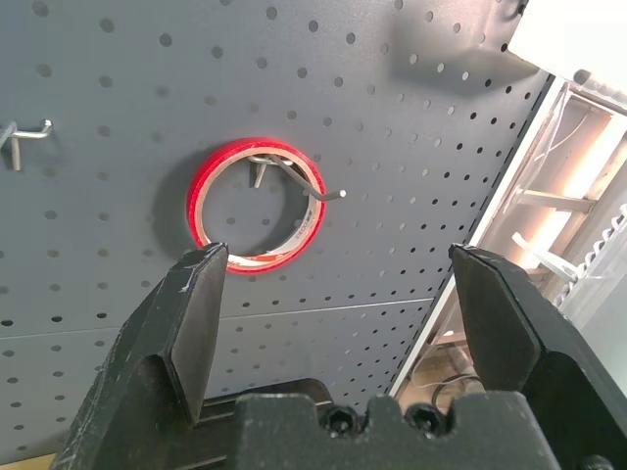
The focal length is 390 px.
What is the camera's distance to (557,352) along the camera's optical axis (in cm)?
7.6

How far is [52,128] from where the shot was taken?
0.187 metres

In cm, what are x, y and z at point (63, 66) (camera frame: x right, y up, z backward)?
(-11.3, 7.6, -17.7)

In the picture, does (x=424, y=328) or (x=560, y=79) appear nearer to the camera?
(x=560, y=79)

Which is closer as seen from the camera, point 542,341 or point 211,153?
point 542,341

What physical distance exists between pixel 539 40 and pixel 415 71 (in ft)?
0.315

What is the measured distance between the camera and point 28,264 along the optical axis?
214 millimetres

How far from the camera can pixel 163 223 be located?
0.235 meters

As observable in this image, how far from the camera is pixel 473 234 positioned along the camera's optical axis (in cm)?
36.9

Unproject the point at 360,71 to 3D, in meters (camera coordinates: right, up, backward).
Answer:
(0.031, 0.099, -0.239)

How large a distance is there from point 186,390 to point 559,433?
0.076m

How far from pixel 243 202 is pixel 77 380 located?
169mm

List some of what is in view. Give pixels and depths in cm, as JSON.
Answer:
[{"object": "red tape roll", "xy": [257, 205], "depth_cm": 25.6}]

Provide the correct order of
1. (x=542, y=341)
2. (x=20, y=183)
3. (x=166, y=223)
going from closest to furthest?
(x=542, y=341) < (x=20, y=183) < (x=166, y=223)

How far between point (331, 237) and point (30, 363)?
21.6 cm

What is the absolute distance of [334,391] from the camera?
40.6 centimetres

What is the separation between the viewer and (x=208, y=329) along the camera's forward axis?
0.329 ft

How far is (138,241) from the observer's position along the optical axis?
0.769ft
